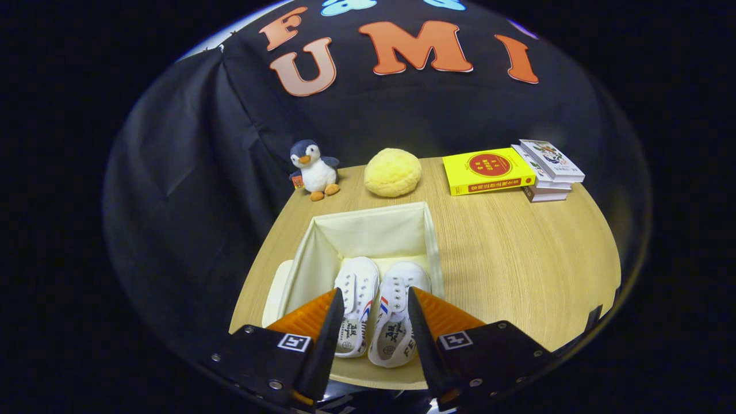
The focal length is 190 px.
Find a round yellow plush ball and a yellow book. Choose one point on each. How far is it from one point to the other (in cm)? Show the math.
Round yellow plush ball: pixel (392, 174), depth ≈ 49.0 cm
Yellow book: pixel (489, 170), depth ≈ 46.4 cm
Offset in the image plane ≈ 28.8 cm
Depth offset = 49.0 − 46.4 = 2.6 cm
Straight-line distance = √(offset in the image plane² + depth offset²) = √(28.8² + 2.6²) = 28.9 cm
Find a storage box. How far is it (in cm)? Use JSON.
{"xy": [387, 233], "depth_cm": 32.3}
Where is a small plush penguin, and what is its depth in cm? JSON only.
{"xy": [315, 165], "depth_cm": 57.8}
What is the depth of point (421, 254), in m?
0.36
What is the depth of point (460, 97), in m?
0.50
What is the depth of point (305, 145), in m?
0.53
